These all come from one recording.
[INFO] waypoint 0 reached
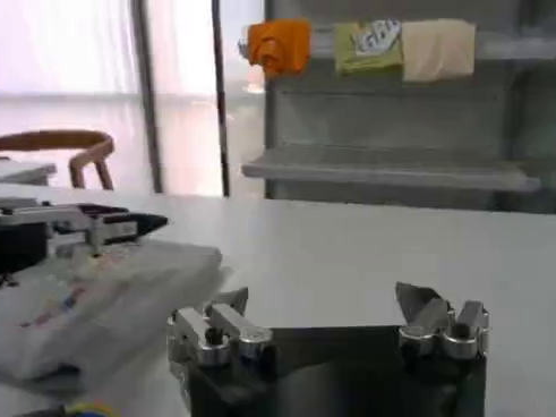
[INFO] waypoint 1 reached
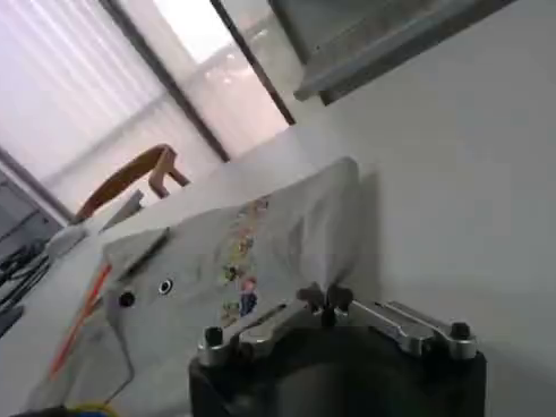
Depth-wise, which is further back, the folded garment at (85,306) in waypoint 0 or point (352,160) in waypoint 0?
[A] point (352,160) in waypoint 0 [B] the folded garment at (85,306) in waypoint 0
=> A
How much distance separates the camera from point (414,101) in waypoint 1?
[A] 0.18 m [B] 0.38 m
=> B
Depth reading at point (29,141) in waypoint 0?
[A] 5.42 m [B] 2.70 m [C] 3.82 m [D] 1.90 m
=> D
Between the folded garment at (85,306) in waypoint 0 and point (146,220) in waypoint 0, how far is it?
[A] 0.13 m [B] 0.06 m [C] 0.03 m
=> A
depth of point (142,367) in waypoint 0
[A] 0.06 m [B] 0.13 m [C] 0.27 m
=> C
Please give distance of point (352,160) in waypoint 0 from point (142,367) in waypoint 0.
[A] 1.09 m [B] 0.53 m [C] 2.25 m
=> A
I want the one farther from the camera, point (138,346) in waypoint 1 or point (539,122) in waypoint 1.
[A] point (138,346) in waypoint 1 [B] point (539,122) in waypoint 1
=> A
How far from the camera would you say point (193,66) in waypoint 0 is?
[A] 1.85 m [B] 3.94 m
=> A
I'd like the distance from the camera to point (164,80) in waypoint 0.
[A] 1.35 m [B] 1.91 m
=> B
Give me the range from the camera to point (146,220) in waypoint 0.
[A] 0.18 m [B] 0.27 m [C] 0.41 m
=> C
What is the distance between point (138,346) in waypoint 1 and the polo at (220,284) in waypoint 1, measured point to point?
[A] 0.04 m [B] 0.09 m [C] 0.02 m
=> B
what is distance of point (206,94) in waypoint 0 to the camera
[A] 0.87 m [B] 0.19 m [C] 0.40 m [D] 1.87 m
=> D
